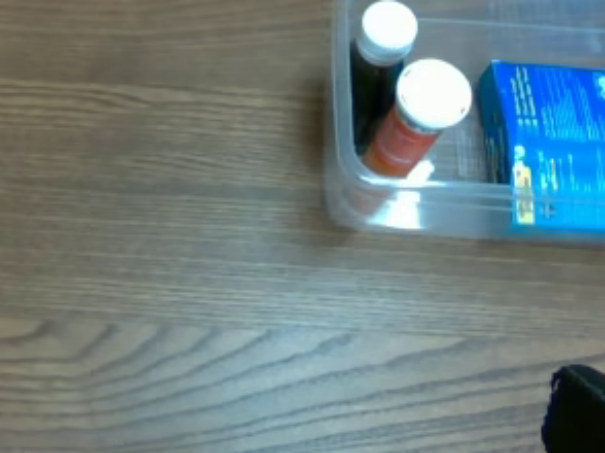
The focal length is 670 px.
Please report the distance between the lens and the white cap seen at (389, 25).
Approximately 34.9 cm.
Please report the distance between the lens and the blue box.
Approximately 42.5 cm.
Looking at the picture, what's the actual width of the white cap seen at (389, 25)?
I'd estimate 2.9 cm.
